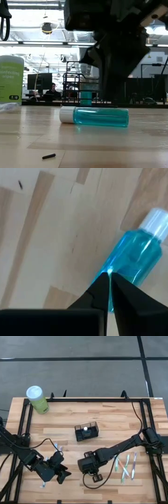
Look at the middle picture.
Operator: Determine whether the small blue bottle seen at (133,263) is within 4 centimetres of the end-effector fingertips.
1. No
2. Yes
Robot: 2. Yes
